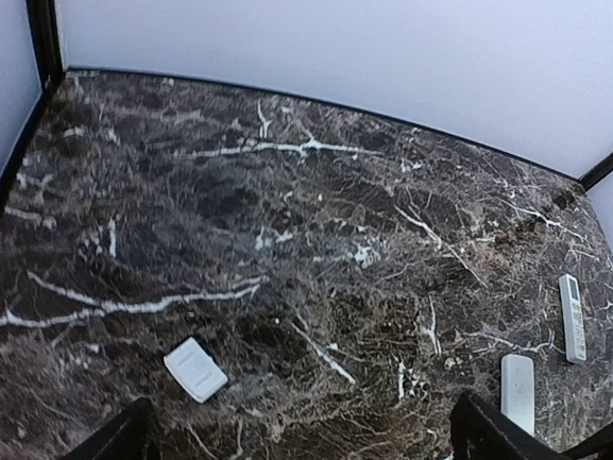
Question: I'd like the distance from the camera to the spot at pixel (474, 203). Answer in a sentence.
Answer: From where the picture was taken, the spot at pixel (474, 203) is about 525 mm away.

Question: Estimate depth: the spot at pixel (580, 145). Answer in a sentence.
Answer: Relative to the camera, the spot at pixel (580, 145) sits at a depth of 668 mm.

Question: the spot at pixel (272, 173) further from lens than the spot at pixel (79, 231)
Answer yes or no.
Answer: yes

